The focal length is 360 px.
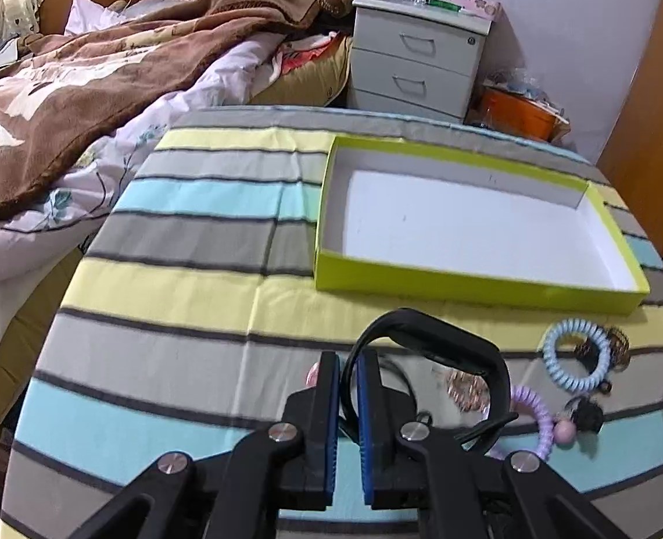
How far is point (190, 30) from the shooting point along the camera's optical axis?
2.714ft

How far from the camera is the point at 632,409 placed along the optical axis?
176 millimetres

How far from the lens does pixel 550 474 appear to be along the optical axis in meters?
0.052

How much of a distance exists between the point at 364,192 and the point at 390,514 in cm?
24.4

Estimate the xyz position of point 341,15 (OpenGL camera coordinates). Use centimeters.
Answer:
(2.4, 79.6, -91.6)

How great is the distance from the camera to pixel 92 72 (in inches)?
27.08

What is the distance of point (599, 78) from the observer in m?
0.960

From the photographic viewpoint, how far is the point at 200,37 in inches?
29.35

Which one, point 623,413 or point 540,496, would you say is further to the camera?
point 623,413

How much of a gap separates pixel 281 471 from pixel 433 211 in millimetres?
261

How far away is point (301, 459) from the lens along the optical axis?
6.8 centimetres

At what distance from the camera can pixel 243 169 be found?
0.315 metres

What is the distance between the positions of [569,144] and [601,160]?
0.159m

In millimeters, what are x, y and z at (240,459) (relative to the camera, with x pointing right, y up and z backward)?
(-18, -38, -62)

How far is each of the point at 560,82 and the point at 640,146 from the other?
0.456 m

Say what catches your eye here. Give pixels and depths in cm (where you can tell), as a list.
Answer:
- black band (433, 334)
- empty lime-green box (468, 291): 21.9 cm

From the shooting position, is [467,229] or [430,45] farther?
[430,45]

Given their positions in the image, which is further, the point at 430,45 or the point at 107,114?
the point at 430,45
